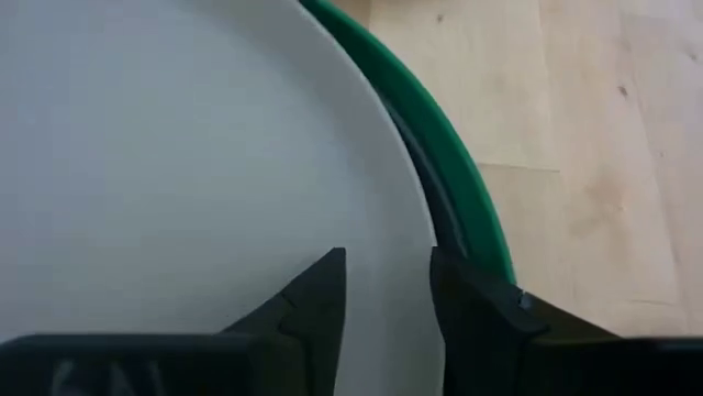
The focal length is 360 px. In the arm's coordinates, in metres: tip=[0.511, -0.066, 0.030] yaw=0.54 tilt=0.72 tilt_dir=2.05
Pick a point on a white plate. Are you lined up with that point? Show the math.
White plate: at (203, 155)
Going straight down, the gripper lands at: (388, 261)
Error right in the image ≈ -0.062 m
Error up in the image ≈ 0.036 m
Image right, in the arm's axes = (cos(yaw), sin(yaw)) = (cos(0.54), sin(0.54)) = (0.858, 0.514)
Image up, in the arm's axes = (-sin(yaw), cos(yaw)) = (-0.514, 0.858)
Move = error right × image right + error up × image up = -0.062 × (0.858, 0.514) + 0.036 × (-0.514, 0.858) = (-0.072, -0.001) m
Target = tip + move = (0.511, -0.066) + (-0.072, -0.001) = (0.439, -0.067) m
Distance to move = √((-0.072)² + (-0.001)²) = 0.072 m
Lined up (within 0.02 m)? 0.072 ≥ 0.02, so no
